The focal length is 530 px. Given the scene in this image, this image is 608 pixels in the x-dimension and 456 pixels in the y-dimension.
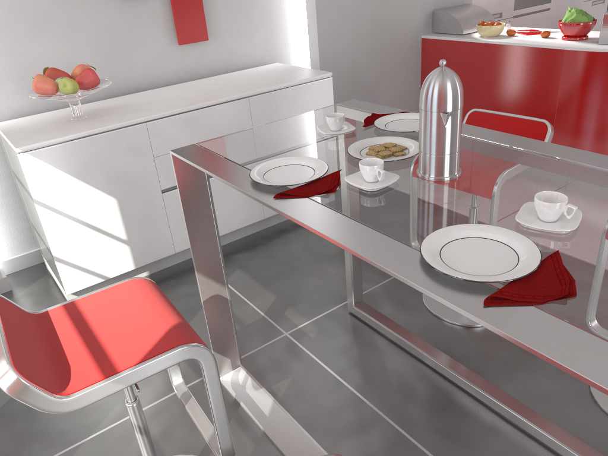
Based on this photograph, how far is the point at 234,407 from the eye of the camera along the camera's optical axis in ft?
6.71

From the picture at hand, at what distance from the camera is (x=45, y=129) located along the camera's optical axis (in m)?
2.57

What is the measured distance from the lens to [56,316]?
1.39 meters

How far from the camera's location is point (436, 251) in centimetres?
101

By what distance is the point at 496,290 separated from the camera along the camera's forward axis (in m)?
0.89

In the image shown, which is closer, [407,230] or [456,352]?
[407,230]

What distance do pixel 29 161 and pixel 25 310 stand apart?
1220 millimetres

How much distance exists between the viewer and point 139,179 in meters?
2.71

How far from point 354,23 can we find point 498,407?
9.36ft

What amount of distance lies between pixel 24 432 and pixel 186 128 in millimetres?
1575

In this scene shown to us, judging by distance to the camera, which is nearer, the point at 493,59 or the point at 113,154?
the point at 113,154

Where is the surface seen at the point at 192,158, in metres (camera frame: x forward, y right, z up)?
(1.64, -0.35, 0.22)

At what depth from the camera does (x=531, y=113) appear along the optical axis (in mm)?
3672

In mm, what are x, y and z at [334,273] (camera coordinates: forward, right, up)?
(2833, 165, -244)

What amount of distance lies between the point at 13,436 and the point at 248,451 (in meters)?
0.93

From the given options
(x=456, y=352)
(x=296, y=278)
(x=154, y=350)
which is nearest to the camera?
(x=154, y=350)

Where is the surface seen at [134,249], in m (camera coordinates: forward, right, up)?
(2.82, -0.91, -0.11)

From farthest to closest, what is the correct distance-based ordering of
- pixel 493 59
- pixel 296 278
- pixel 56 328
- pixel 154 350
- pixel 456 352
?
pixel 493 59 > pixel 296 278 > pixel 456 352 > pixel 56 328 > pixel 154 350

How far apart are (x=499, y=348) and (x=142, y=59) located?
8.37 feet

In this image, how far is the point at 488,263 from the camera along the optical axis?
97cm

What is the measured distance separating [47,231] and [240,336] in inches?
41.7

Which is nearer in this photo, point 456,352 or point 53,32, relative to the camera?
point 456,352

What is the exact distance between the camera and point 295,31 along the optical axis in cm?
376
